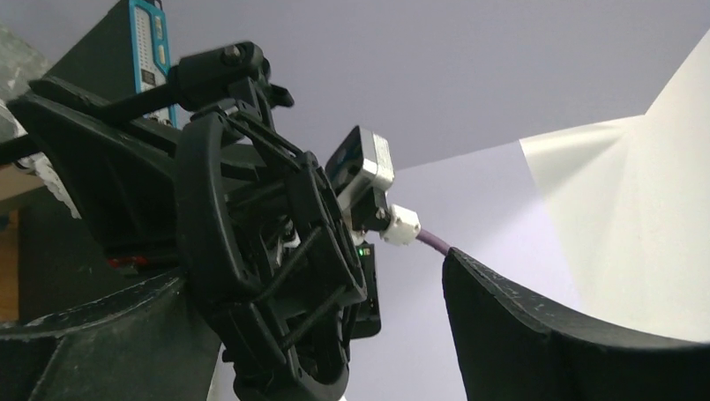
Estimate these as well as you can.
> Please tell me the depth of the point at (682, 71) as seen from the camera.
A) 39.0 cm B) 104.4 cm C) 63.9 cm D) 23.9 cm
B)
> Does the point at (462, 32) fall at a range of less than 40 cm from the camera?
A) No B) Yes
A)
> How much extra distance from the camera does the point at (661, 113) have compared with the point at (35, 208)?
A) 31.2 cm B) 54.4 cm C) 17.9 cm
B)
> Which one is farther, camera-wise: the point at (107, 221) or the point at (532, 204)?
A) the point at (107, 221) B) the point at (532, 204)
B)
> camera to the point at (637, 84) distance pls
A) 92.0 cm B) 52.6 cm C) 17.2 cm D) 30.1 cm
A)
> How far is the point at (661, 113) located from the point at (107, 221)?
A) 130.4 cm B) 241.3 cm C) 38.1 cm D) 70.4 cm
A)
